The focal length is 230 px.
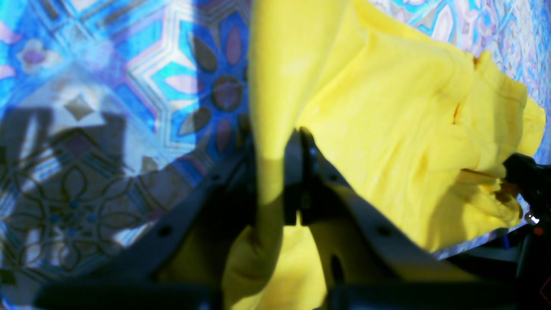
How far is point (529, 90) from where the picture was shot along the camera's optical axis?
36.3 cm

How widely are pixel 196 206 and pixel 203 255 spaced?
0.050 ft

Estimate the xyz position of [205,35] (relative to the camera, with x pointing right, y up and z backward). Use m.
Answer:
(-0.034, 0.055, -0.106)

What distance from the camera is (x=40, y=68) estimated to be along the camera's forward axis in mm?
81

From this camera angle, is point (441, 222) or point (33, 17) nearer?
point (33, 17)

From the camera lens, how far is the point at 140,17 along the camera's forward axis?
92 millimetres

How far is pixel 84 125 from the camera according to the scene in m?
0.090

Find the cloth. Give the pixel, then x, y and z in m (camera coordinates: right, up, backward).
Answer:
(387, 108), at (0.079, 0.036, -0.172)

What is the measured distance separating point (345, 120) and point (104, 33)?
0.129 meters

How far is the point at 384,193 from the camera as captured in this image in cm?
19.2

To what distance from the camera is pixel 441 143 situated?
0.753 feet

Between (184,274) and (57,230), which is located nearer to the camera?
(184,274)

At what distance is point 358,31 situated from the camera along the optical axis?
140 millimetres

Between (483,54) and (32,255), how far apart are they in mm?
379

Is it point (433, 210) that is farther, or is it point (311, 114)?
point (433, 210)

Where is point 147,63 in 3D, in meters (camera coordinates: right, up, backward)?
(-0.055, 0.039, -0.096)

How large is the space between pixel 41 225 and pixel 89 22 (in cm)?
8.0

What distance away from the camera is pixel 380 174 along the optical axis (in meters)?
0.186
